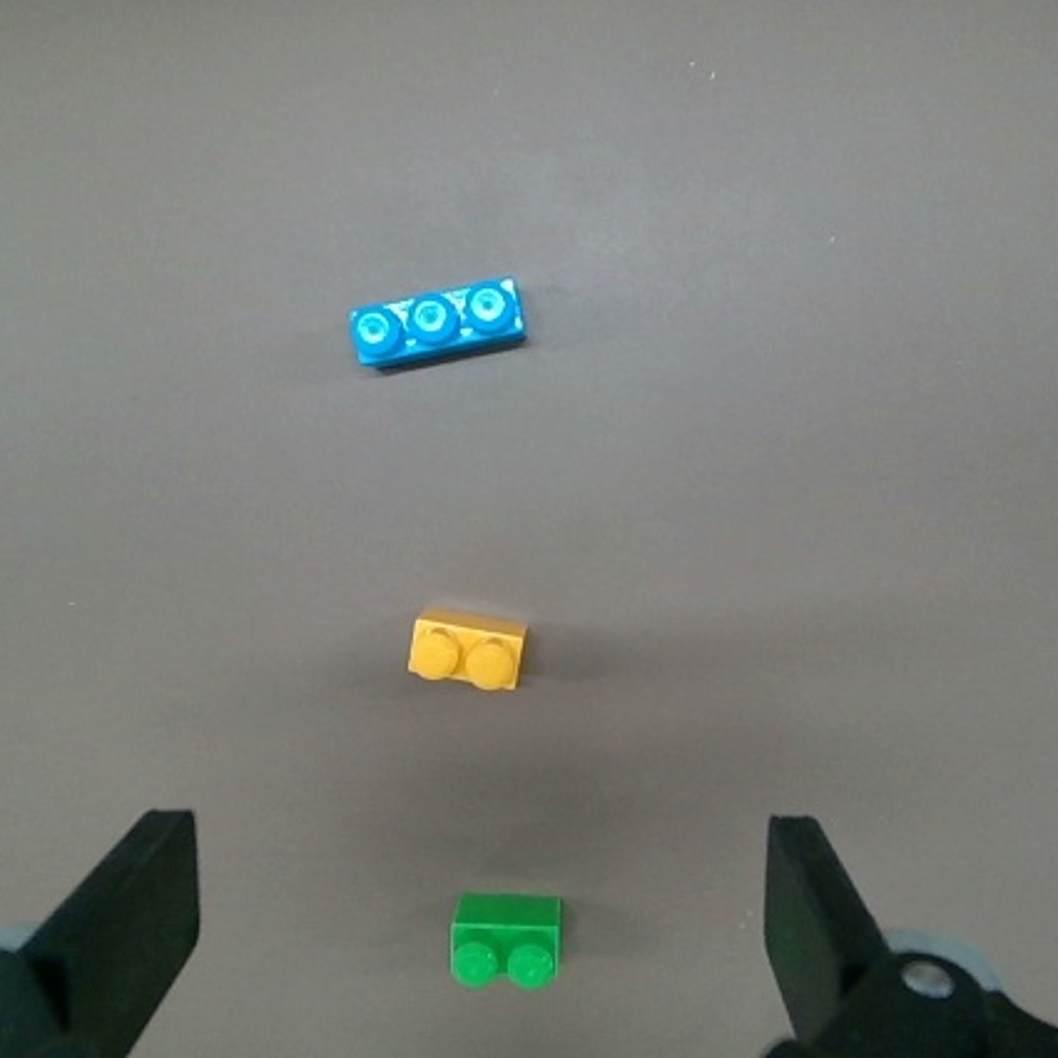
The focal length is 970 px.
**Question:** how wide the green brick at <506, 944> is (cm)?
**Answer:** Approximately 6.3 cm.

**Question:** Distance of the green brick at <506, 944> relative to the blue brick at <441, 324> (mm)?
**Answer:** Approximately 355 mm.

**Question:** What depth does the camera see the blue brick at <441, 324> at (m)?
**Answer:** Approximately 0.534 m.

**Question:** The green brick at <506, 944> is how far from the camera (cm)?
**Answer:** Approximately 55.1 cm.

